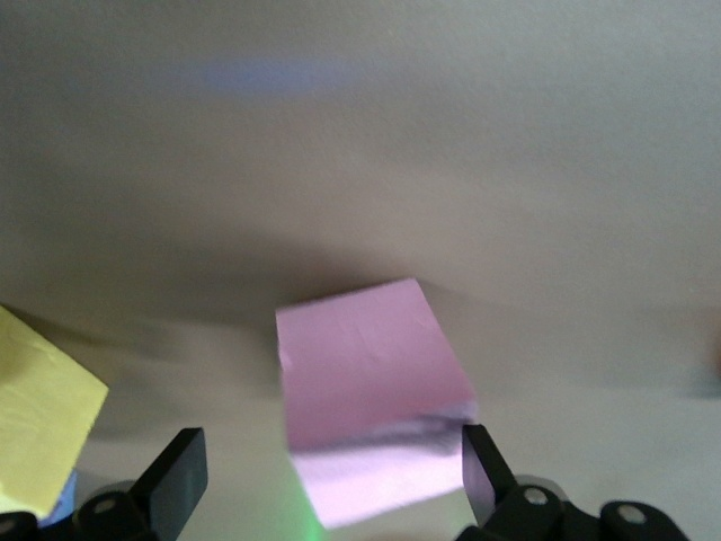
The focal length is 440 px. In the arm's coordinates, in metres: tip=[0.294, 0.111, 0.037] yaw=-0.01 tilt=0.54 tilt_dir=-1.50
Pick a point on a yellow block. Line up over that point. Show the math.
Yellow block: pixel (51, 397)
Where the gripper would land: (334, 431)
Offset right in the picture ≈ -0.118 m
Offset up in the picture ≈ -0.003 m
Picture right, in the arm's axes = (cos(yaw), sin(yaw)) = (cos(-0.01), sin(-0.01)) = (1.000, -0.010)
Picture up, in the arm's axes = (-sin(yaw), cos(yaw)) = (0.010, 1.000)
Move = offset right × picture right + offset up × picture up = -0.118 × (1.000, -0.010) + (-0.003) × (0.010, 1.000) = (-0.118, -0.002) m
New position = tip + move = (0.294, 0.111) + (-0.118, -0.002) = (0.176, 0.109) m
Distance to move = √((-0.118)² + (-0.002)²) = 0.118 m
Lined up before moving (within 0.02 m)? 0.118 ≥ 0.02, so no
